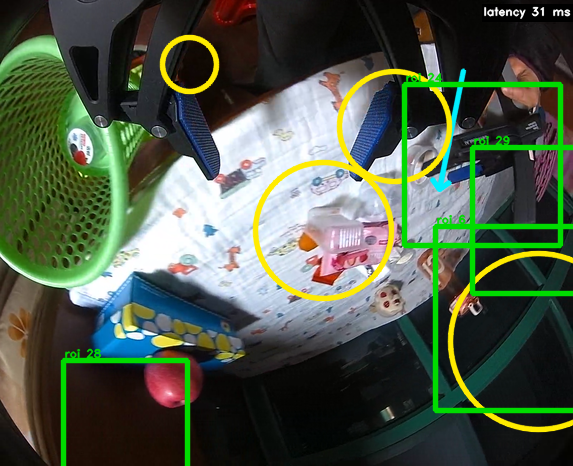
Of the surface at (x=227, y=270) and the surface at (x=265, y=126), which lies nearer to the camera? Between the surface at (x=227, y=270) and the surface at (x=265, y=126), the one more in the foreground is the surface at (x=265, y=126).
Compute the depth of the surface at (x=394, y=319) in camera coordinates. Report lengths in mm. The picture puts the surface at (x=394, y=319) at a depth of 666 mm.
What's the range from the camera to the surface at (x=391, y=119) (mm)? The depth of the surface at (x=391, y=119) is 70 mm.
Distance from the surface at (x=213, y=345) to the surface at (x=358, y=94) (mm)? Measured in 3D, the distance from the surface at (x=358, y=94) to the surface at (x=213, y=345) is 384 mm.
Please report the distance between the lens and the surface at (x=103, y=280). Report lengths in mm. The depth at the surface at (x=103, y=280) is 232 mm.
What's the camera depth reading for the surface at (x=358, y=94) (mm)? In camera coordinates, the surface at (x=358, y=94) has a depth of 196 mm.
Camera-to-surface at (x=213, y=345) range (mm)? From the viewpoint of this photo, the surface at (x=213, y=345) is 292 mm away.
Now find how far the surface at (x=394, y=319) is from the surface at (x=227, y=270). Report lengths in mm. distance from the surface at (x=227, y=270) to the surface at (x=394, y=319) is roughly 638 mm
